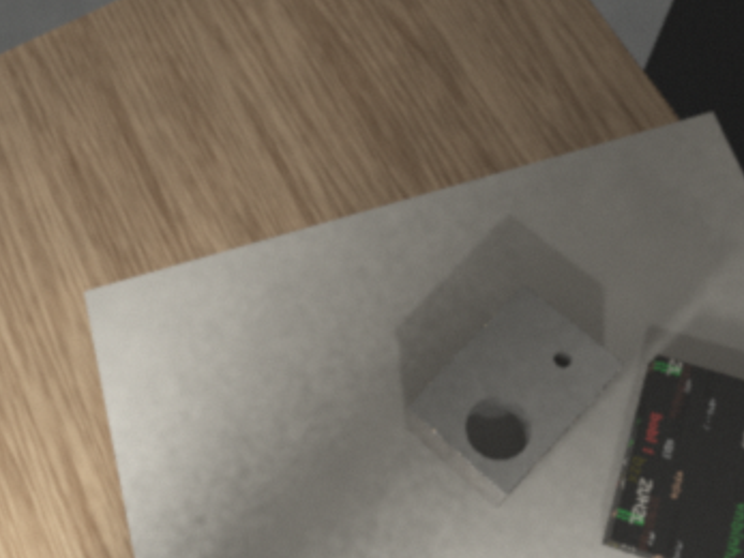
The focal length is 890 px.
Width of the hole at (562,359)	10 millimetres
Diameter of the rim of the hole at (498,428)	35 millimetres
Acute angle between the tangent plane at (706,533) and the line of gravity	90°
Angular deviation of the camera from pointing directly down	22°
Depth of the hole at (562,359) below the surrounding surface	19 millimetres
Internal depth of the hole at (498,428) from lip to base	25 millimetres
